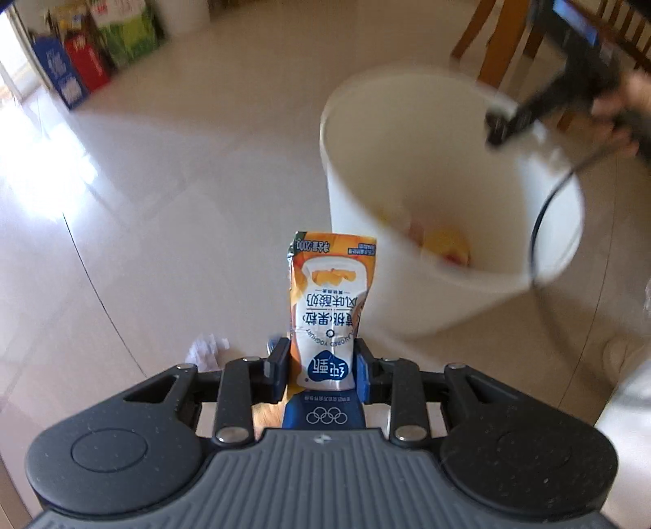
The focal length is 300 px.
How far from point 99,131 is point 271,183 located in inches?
25.07

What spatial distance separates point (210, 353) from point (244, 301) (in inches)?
4.02

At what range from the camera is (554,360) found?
415 mm

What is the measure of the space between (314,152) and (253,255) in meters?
0.252

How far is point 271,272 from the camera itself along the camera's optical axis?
50.1cm

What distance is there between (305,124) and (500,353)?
0.600 meters

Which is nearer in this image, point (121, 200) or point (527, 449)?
point (527, 449)

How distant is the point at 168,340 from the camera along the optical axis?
0.461 m

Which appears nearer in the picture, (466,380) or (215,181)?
(466,380)

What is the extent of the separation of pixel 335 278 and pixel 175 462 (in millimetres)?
96

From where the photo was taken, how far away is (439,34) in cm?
82.5

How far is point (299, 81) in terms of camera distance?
0.679 metres

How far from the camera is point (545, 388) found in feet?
1.322

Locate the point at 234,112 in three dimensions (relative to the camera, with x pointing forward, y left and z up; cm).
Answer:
(63.8, 21.7, 40.1)

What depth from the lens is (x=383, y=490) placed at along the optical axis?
0.046 meters

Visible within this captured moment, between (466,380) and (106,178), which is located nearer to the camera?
(466,380)

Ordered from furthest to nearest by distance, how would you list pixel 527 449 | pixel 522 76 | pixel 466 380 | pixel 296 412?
pixel 522 76, pixel 296 412, pixel 466 380, pixel 527 449

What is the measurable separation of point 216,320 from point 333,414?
39.9cm

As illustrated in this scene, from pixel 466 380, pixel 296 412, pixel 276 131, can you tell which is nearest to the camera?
pixel 466 380

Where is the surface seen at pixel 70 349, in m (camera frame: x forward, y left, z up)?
(0.447, 0.516, -0.146)

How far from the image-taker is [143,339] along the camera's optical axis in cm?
46.0

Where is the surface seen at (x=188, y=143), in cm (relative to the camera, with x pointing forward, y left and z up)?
(60.7, 31.4, 31.1)

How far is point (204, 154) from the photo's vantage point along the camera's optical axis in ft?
1.942
